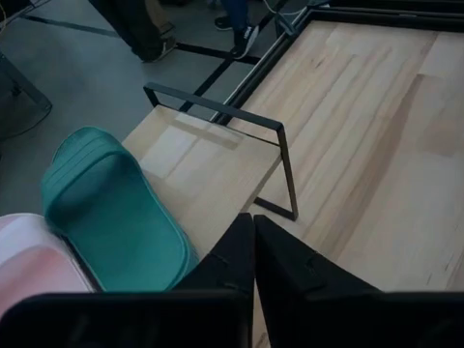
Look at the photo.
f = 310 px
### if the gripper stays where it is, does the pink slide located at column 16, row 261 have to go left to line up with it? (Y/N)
N

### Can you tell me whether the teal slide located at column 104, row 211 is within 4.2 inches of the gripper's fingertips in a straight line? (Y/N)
N

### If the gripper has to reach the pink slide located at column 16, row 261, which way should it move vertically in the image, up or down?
down

